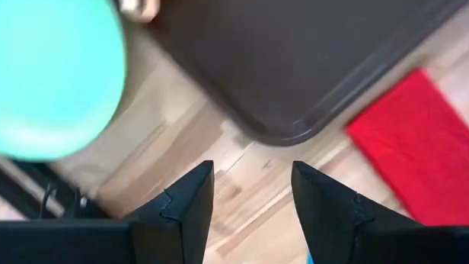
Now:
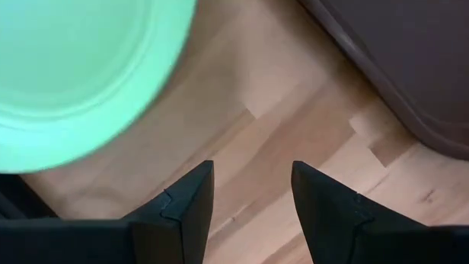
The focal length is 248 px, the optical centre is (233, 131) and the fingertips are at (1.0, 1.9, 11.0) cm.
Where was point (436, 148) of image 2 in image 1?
[265, 141]
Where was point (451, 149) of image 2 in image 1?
[274, 141]
